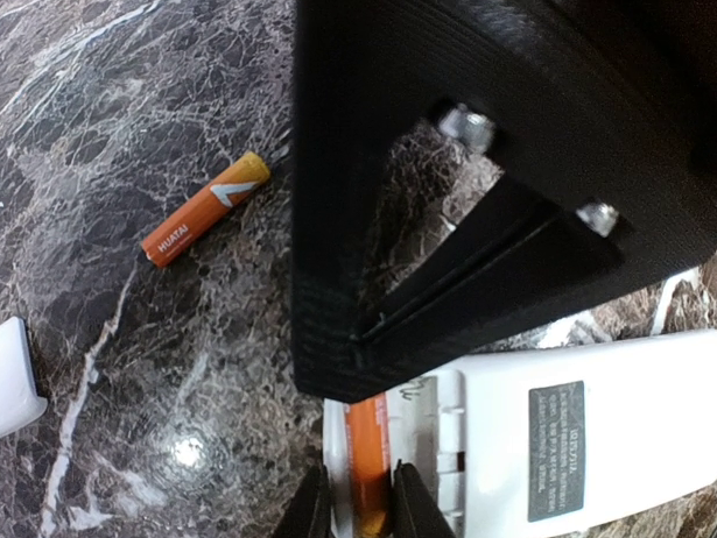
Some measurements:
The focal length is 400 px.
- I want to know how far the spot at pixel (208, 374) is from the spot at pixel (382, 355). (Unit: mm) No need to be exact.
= 58
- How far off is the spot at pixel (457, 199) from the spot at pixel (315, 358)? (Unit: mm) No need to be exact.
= 72
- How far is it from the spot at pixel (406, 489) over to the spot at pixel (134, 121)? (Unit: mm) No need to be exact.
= 142
